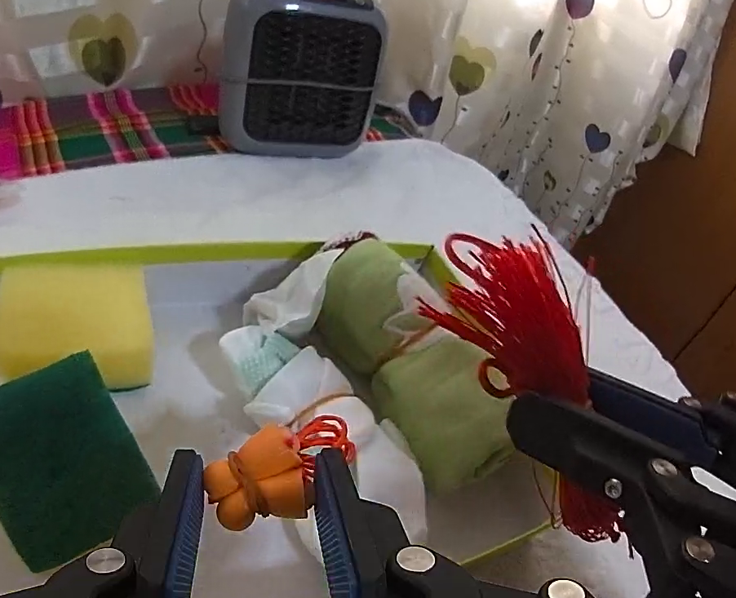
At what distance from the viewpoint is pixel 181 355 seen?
7.67 inches

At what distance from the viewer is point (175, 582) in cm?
6.7

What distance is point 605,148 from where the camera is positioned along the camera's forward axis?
0.756 metres

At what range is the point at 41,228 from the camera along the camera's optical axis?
0.736ft

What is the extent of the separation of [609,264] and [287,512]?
0.996m

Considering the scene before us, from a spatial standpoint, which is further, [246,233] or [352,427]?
[246,233]

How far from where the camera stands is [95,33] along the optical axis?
33.1 cm

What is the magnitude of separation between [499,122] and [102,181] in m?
0.589

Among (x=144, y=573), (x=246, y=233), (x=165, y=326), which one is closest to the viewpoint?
(x=144, y=573)

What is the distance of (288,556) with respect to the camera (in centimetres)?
15.5

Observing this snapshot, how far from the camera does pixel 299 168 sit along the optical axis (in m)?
0.354

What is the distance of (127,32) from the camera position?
34.6 centimetres

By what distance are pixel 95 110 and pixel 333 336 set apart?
308mm

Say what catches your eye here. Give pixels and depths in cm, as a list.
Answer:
- squashy orange knot [257, 490]: 11.2 cm

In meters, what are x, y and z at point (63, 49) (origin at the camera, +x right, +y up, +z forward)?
(-0.238, 0.216, 0.323)

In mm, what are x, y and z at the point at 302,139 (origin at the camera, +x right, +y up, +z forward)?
(-45, 117, 354)

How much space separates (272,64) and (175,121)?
4.55 inches

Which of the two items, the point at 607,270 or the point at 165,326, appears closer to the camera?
the point at 165,326
